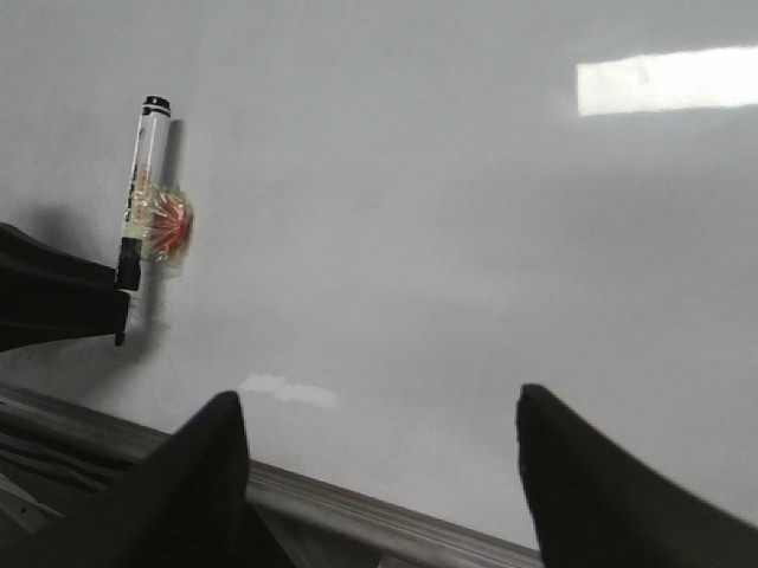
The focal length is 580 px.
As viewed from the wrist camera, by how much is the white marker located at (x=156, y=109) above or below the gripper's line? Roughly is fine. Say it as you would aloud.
up: four centimetres

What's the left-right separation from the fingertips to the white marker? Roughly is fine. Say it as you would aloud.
left: twelve centimetres

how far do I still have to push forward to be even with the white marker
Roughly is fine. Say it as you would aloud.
twenty-four centimetres

